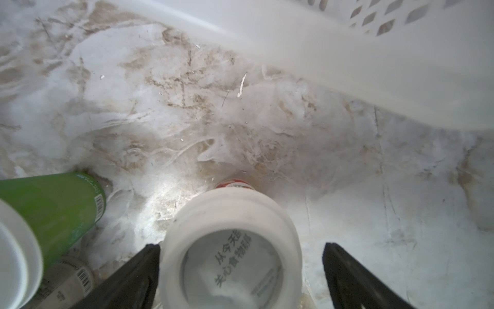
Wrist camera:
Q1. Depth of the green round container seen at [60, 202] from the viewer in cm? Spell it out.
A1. Eleven centimetres

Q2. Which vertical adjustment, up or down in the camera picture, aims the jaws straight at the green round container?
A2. Up

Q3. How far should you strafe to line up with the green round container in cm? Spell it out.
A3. Twelve centimetres left

